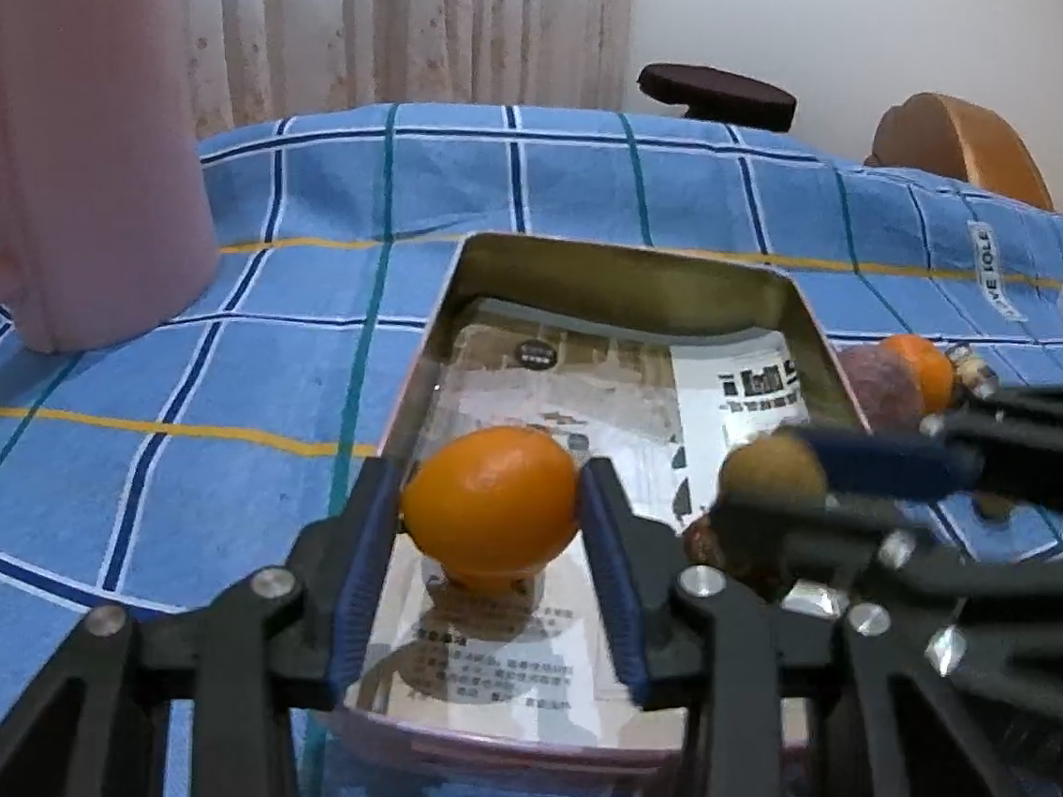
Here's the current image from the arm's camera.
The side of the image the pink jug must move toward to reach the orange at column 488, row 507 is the right.
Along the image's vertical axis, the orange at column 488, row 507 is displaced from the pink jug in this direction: down.
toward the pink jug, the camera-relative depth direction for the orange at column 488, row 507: farther
